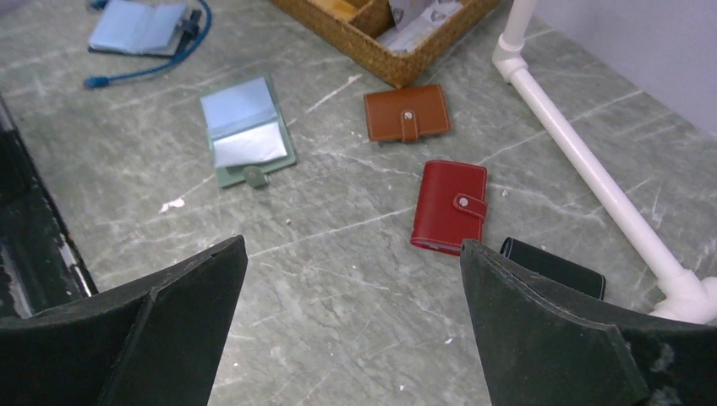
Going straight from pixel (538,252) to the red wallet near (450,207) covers 10.7 cm.
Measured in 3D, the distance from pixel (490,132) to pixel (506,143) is 2.5 cm.
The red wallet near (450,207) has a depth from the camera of 42.1 cm.
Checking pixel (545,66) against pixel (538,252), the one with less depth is pixel (538,252).
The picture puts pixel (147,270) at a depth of 43.4 cm.
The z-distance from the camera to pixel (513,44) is 47.1 cm.
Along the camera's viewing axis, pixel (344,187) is 46.2 cm out.
